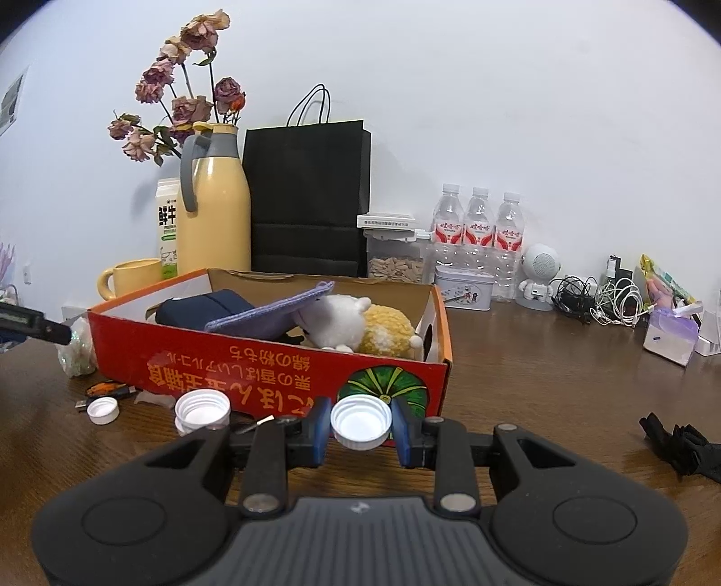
What is the depth value of point (382, 341)?
(A) 27.4 inches
(B) 18.9 inches
(C) 13.0 inches
(D) 8.9 inches
Answer: C
Please determine whether the red-orange cardboard box seen at (253, 360) is closer to the camera than the navy pouch seen at (203, 307).
(A) Yes
(B) No
Answer: A
Now find how far the white robot-shaped speaker seen at (538, 275) is from the dark USB stick seen at (105, 390).
(A) 82.7 inches
(B) 28.3 inches
(C) 48.4 inches
Answer: B
Does the dark USB stick seen at (105, 390) or the small tin seen at (461, 288) sit farther from the camera?
(A) the small tin
(B) the dark USB stick
Answer: A
